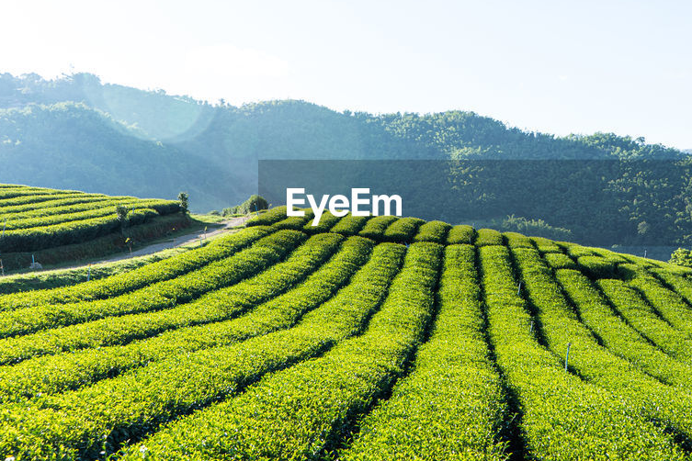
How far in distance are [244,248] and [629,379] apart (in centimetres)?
2929

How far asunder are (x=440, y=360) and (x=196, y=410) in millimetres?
9032

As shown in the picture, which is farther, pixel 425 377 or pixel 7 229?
pixel 7 229

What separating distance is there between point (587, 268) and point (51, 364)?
35.2 metres

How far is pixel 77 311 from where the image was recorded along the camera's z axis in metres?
23.5

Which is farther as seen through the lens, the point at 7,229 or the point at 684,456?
the point at 7,229

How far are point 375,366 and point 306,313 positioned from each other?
32.0ft

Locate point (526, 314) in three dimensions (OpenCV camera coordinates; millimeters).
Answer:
(10937, 5089, 26689)

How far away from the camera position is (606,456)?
9936 millimetres

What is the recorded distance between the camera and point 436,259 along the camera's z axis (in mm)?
38767

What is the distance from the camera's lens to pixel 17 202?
158 ft

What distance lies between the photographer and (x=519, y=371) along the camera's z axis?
1730 centimetres

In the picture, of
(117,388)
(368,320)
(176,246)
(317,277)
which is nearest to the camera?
(117,388)

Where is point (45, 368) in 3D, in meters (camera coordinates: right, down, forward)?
(-8.76, 4.16, 16.61)

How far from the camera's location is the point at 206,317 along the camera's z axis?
24.1 m

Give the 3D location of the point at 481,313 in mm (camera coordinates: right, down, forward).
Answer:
(8291, 5013, 27188)

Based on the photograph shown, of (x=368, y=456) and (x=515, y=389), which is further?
(x=515, y=389)

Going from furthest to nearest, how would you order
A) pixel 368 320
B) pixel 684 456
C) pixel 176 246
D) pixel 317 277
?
pixel 176 246, pixel 317 277, pixel 368 320, pixel 684 456

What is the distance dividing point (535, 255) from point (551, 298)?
32.3ft

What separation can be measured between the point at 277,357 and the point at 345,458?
7949 millimetres

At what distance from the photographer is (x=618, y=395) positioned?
554 inches

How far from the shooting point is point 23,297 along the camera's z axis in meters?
25.0

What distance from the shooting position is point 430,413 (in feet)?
42.6
